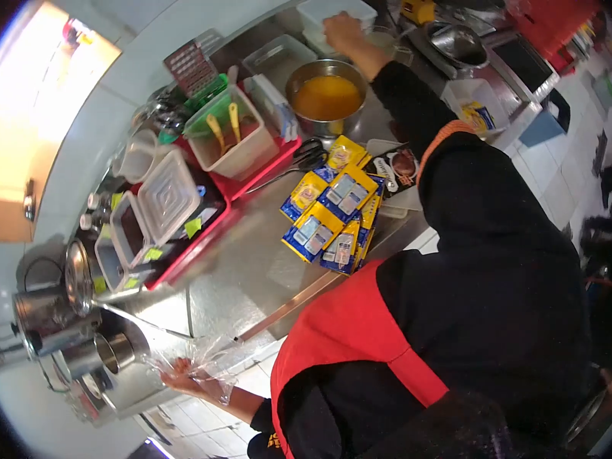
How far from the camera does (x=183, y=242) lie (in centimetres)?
50.9

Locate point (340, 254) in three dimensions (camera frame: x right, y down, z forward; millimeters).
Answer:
(69, 49, 465)

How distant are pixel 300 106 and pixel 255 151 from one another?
174mm

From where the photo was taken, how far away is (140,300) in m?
0.592

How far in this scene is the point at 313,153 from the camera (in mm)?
496

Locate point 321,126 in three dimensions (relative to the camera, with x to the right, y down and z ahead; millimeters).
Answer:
(32, -227, 489)

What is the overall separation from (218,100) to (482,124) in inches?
23.63

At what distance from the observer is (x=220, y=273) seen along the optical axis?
54.8 cm

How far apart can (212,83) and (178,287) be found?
0.519m

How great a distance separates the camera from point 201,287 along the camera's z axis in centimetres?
55.0

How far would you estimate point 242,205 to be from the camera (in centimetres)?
55.9

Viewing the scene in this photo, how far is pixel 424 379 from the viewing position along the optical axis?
13.3cm

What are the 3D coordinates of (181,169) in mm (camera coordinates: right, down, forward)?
(-233, -111, 384)

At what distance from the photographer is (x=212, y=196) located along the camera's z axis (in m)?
0.488

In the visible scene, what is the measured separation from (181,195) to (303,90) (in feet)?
1.195

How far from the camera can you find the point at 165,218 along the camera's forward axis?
1.292 ft

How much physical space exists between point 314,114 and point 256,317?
0.503m

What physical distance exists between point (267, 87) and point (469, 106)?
1.570 feet
